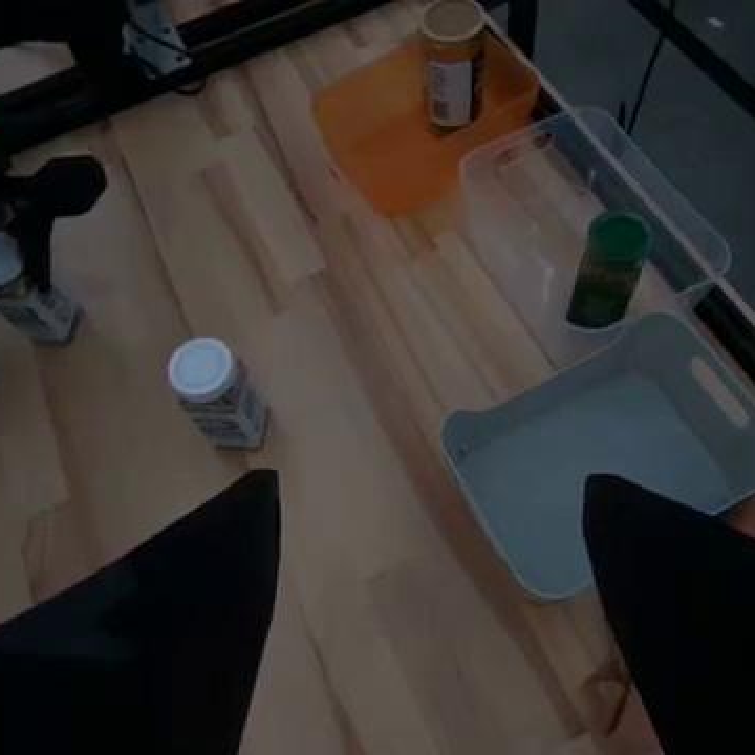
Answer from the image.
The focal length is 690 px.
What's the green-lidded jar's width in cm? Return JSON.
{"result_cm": 4.1}

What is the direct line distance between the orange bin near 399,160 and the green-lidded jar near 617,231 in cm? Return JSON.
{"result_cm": 26.7}

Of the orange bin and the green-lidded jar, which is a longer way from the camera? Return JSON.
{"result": "orange bin"}

